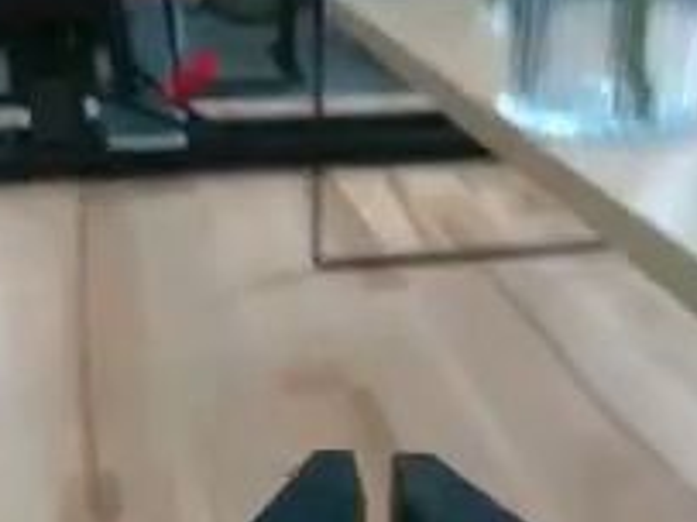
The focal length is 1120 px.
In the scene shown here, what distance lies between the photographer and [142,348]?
509 millimetres

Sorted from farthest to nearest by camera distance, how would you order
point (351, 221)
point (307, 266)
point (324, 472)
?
point (351, 221)
point (307, 266)
point (324, 472)

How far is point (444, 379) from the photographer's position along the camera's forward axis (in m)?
0.49

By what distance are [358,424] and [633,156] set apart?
0.19 metres

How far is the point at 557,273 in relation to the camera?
1.993ft

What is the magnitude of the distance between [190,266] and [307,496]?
51.3 cm

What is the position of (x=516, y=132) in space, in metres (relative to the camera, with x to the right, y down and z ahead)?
(0.047, -0.036, 0.322)

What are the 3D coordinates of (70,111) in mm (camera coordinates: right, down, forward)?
(-178, -95, 707)

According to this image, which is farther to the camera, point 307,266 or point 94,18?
point 94,18

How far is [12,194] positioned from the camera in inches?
27.62

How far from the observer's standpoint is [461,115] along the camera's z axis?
0.36 m

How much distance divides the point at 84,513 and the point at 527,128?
0.664 feet

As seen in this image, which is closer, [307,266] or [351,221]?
[307,266]

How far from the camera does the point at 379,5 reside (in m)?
0.50

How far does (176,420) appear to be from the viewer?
1.468 feet

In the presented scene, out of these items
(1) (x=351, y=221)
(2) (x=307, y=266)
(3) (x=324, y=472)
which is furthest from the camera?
(1) (x=351, y=221)

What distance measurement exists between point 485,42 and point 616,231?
7.46 inches

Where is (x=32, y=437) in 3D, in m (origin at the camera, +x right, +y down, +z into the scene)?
(-0.125, 0.070, 0.432)

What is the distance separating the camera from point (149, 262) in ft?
1.97

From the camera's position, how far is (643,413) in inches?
18.37

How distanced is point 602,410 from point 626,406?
12mm

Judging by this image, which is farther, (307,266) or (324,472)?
(307,266)

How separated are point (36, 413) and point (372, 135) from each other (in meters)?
0.39
